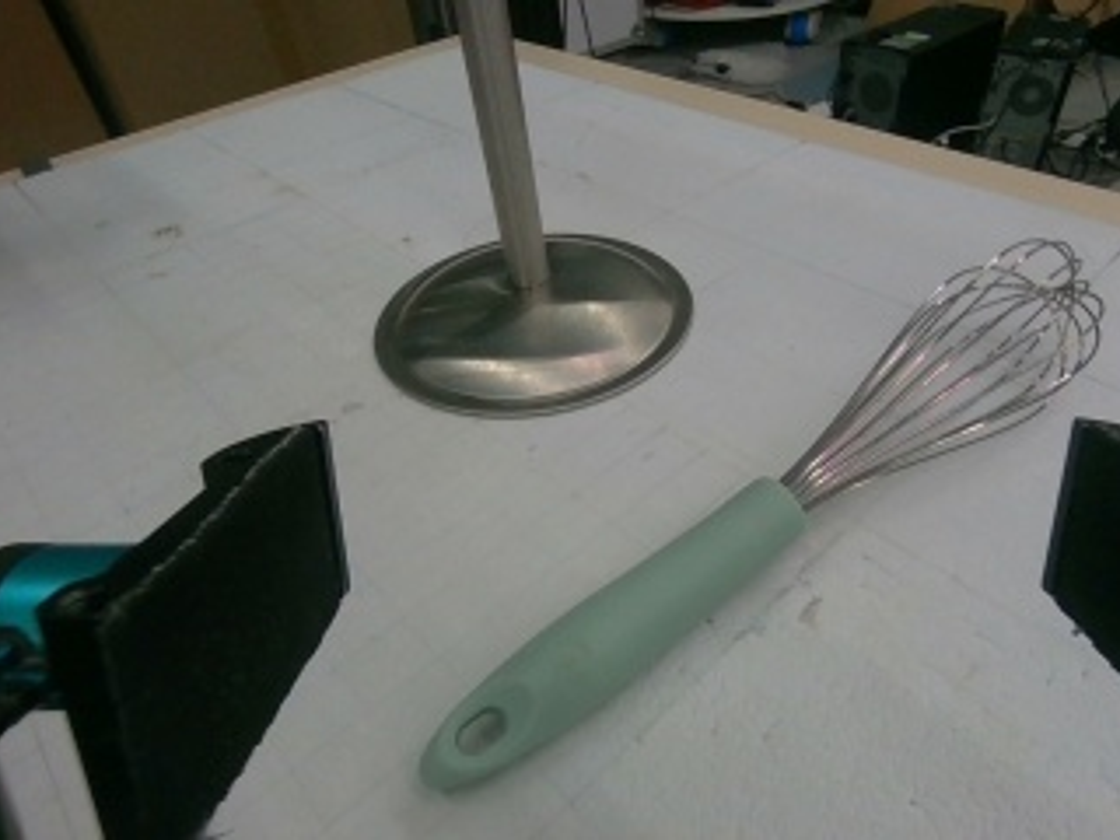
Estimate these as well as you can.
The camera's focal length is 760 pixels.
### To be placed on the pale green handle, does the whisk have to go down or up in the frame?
down

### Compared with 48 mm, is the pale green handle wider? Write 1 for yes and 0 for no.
0

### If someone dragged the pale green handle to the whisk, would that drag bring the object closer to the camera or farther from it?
farther

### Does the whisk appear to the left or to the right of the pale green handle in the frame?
right

